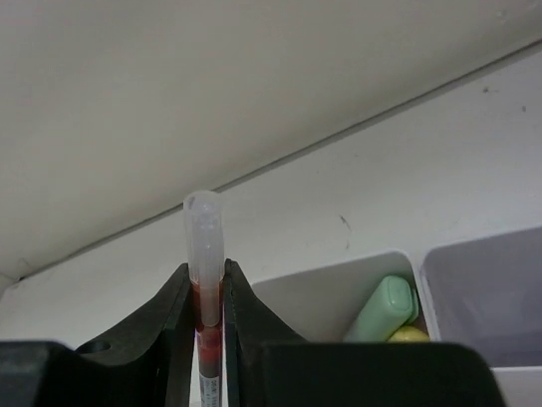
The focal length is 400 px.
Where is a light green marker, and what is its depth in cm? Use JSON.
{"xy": [386, 307], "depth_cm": 18.9}
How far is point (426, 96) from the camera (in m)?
0.415
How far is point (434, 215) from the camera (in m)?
0.327
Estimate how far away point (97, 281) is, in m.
0.647
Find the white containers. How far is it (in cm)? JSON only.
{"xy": [332, 287], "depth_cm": 21.5}
